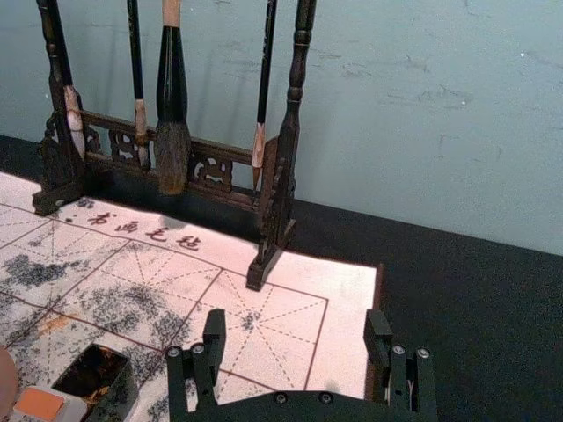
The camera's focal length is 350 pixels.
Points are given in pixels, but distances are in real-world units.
Tell me how far it is between point (x=84, y=99) and point (x=138, y=222). 234 millimetres.
distance camera point (x=455, y=138) 377 millimetres.
Compare the depth of point (x=506, y=319) and point (x=138, y=222); which is closer to the camera? Point (x=506, y=319).
From this vantage point, how far off is point (x=223, y=73)? 413 millimetres.
Which of point (x=400, y=253) and point (x=174, y=84) is at the front, depth-wise? Point (x=174, y=84).
